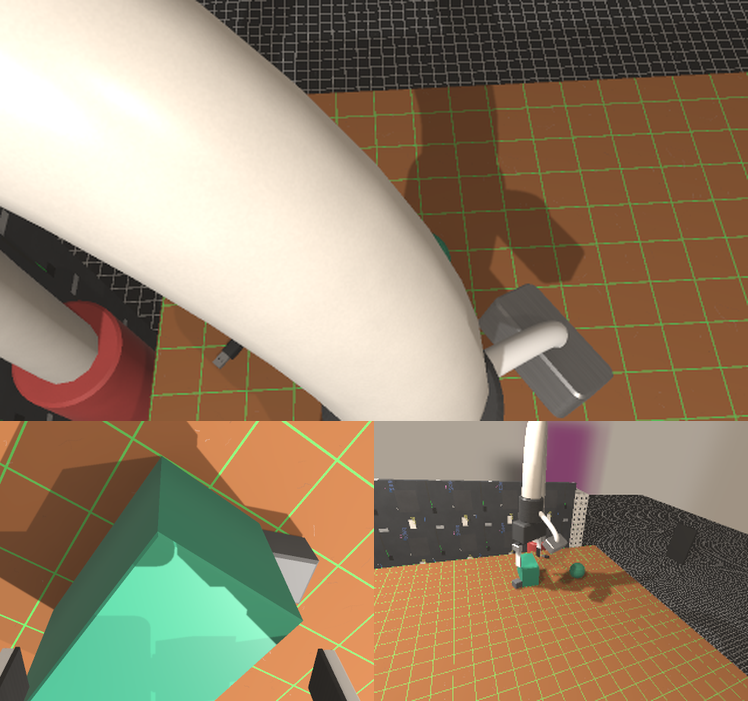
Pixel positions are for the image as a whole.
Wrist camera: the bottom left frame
<question>How far left or right of the fingertips is the box at pixel <158, 617>? [millimeters] A rough figure will do. Count right as positive.</question>
<answer>-3</answer>
<question>Find how much the box at pixel <158, 617> is above or below the end effector axis, per the wrist camera. [millimeters] A rough figure will do. Use signs: + is up.</question>
<answer>14</answer>
<question>alignment move for the block at pixel <293, 561>? [millimeters] A rough figure will do. Use signs: + is right and up.</question>
<answer>52, 6</answer>
<question>what's the forward distance to the block at pixel <293, 561> from the fingertips along the tool axis
[millimeters] A rough figure will do.</question>
<answer>54</answer>
<question>Camera distance of the box at pixel <158, 617>? [millimeters] A rough figure will do.</question>
<answer>118</answer>
